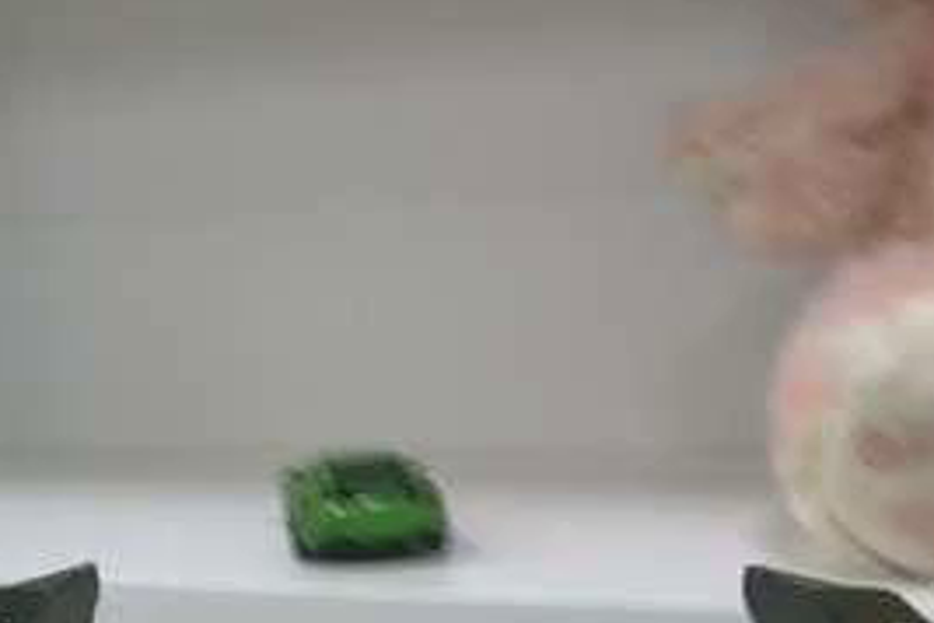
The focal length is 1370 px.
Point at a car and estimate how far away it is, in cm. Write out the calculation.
Position in the image: (365, 498)
Edge pixels: (281, 507), (446, 507)
Span in the image = 446 − 281 = 165 px
Physical span ≈ 4.4 cm
Distance from the camera = focal length × physical span ÷ span in the image = 1370 × 4.4 ÷ 165 = 36.5 cm
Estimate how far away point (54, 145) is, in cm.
61.9
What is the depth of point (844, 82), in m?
0.386
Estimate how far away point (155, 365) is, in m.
0.602
